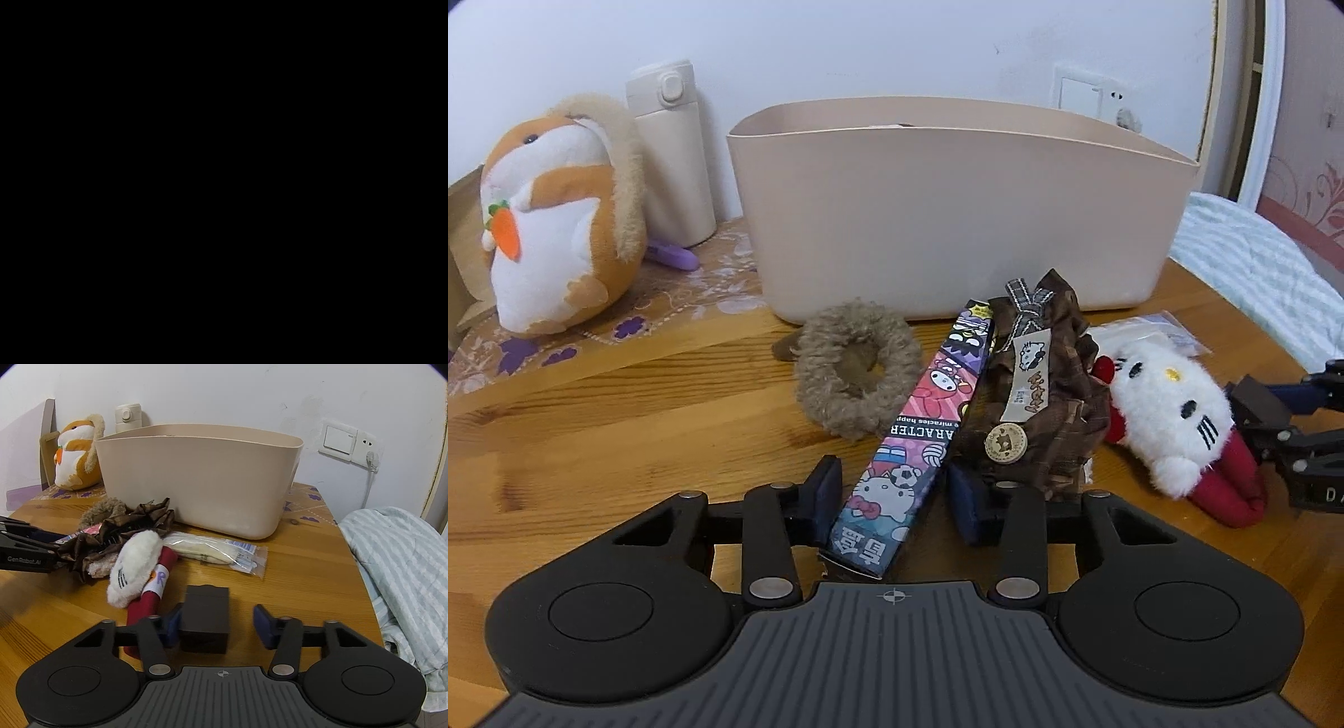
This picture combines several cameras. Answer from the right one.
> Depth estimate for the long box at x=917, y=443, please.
5.8 inches
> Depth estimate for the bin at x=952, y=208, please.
7.6 inches
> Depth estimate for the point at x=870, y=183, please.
7.1 inches
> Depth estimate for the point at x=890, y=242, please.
8.1 inches
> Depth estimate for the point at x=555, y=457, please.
6.7 inches
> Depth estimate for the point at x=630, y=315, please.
10.6 inches
